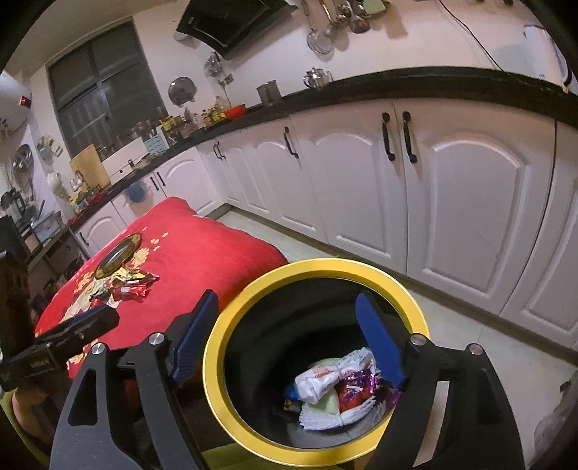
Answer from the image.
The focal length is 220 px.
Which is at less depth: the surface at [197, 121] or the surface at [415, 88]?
The surface at [415, 88]
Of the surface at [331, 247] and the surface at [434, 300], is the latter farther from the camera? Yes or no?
No
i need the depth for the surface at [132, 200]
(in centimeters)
138.4 cm
